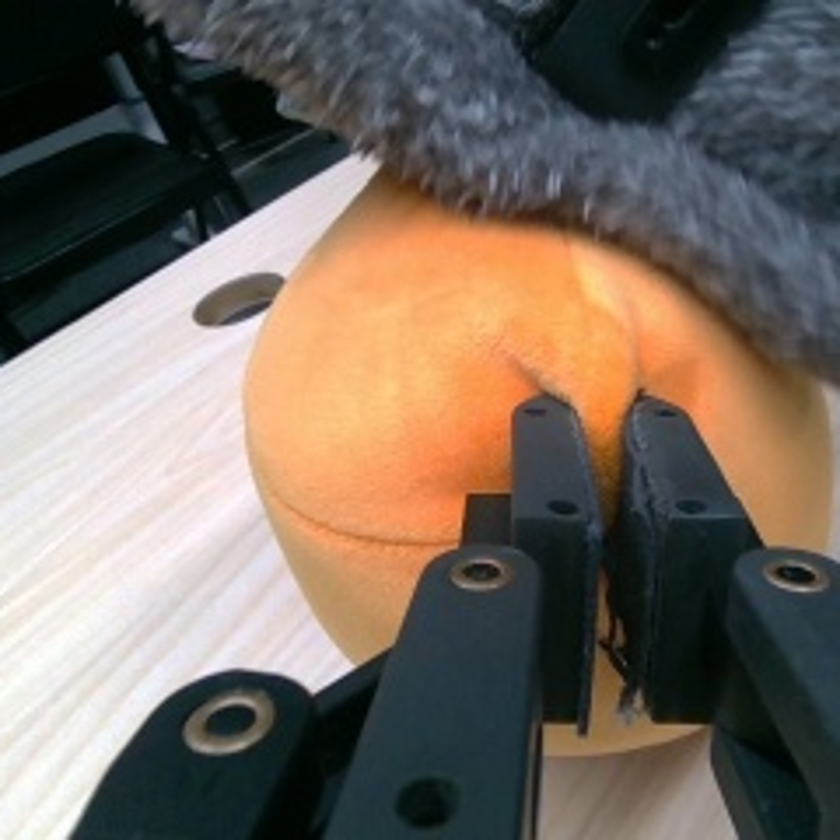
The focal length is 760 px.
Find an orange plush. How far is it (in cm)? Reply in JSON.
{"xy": [449, 313], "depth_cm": 10.4}
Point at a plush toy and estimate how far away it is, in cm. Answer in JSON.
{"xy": [694, 239], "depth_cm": 12.3}
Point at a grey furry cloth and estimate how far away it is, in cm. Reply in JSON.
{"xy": [820, 194], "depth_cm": 12.2}
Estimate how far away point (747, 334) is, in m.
0.118
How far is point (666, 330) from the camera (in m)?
0.110
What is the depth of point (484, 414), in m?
0.100
